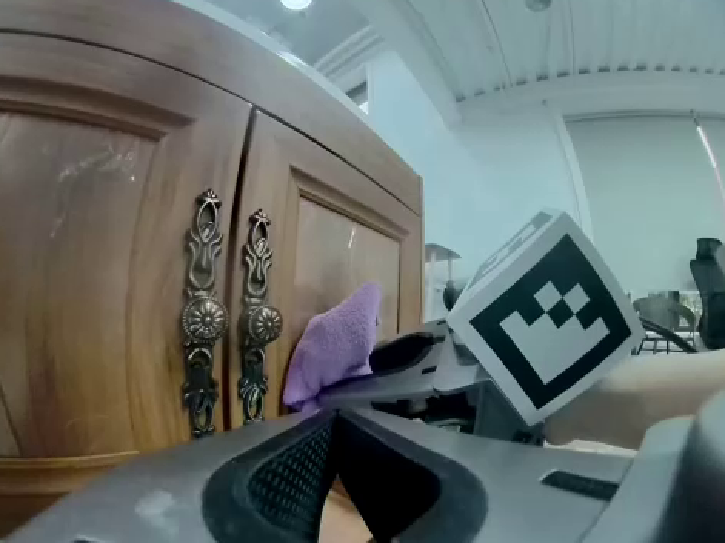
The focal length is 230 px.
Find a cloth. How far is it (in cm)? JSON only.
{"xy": [334, 345], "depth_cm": 15.7}
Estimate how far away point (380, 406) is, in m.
0.129
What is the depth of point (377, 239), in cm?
25.9
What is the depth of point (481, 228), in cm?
199.7
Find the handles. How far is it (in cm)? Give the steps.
Location: (200, 319)
Edge pixels: (180, 313), (227, 313)
Apparent size = 227 - 180 = 47 px
Real size ≈ 2.2 cm
Depth = focal length * real size / apparent size = 230 * 2.2 / 47 = 10.8 cm
